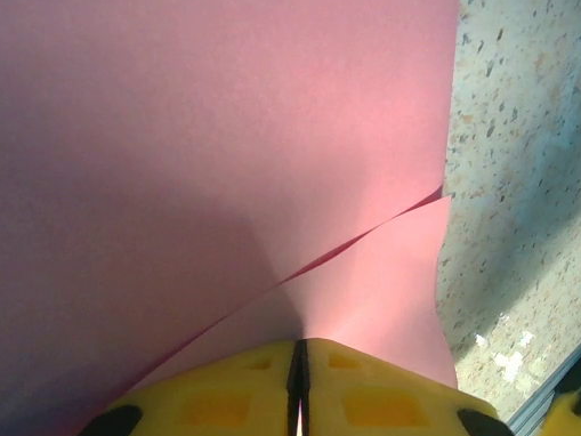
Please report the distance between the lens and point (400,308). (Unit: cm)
11.2 cm
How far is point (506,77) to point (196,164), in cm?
7.7 cm
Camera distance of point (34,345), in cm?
5.8 cm
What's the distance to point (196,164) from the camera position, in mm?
60 mm
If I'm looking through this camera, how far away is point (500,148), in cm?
11.2 cm
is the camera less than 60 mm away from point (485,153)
no
